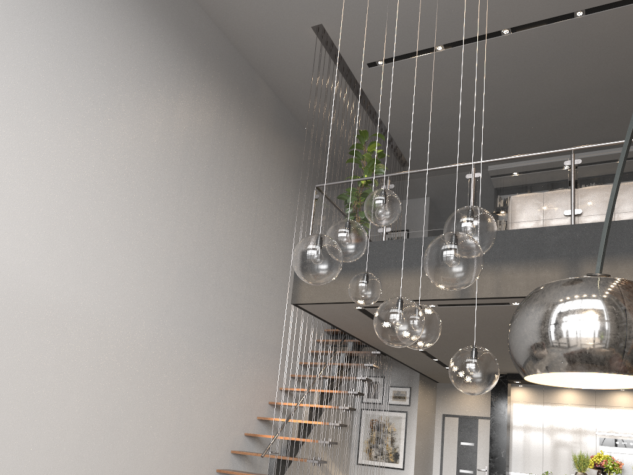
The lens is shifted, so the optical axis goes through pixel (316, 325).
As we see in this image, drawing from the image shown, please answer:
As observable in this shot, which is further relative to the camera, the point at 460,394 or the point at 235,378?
the point at 460,394

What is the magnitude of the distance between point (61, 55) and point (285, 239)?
3.79m

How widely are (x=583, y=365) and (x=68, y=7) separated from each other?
5187 mm

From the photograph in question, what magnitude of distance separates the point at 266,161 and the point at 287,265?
1.46 m

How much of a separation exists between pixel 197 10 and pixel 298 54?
4.26ft

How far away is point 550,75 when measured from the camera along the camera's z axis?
6633mm

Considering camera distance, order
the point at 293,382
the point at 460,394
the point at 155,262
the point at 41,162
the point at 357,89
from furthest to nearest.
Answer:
the point at 460,394
the point at 293,382
the point at 357,89
the point at 155,262
the point at 41,162

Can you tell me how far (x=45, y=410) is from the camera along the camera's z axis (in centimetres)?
434

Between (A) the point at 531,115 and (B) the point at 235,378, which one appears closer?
(B) the point at 235,378

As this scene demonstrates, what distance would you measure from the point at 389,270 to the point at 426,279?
0.38 m

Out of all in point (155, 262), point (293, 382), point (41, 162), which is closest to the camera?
point (41, 162)

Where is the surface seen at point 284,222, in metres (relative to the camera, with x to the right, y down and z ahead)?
(-0.46, -1.47, 7.70)

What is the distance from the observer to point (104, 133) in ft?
16.0

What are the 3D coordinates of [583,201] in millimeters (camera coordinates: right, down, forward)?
(2223, -1036, 4509)

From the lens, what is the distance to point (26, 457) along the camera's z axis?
4.19 m

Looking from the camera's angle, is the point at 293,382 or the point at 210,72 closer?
the point at 210,72

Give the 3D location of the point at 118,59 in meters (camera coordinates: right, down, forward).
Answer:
(-1.84, -2.48, 5.04)

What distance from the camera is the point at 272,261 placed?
24.3 ft

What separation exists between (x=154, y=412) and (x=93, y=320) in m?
1.17

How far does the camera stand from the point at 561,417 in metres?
8.42

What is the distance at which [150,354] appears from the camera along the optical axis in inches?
211

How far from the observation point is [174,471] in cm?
566

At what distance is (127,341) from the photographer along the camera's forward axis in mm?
5106
